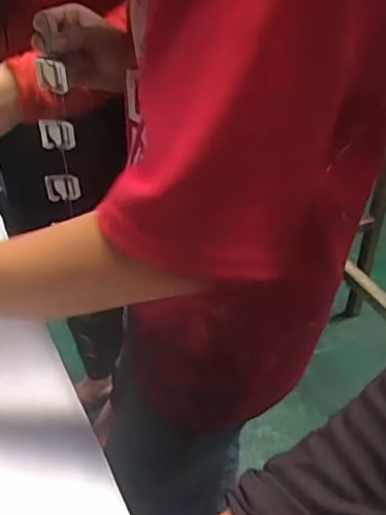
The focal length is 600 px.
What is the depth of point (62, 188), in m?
0.640
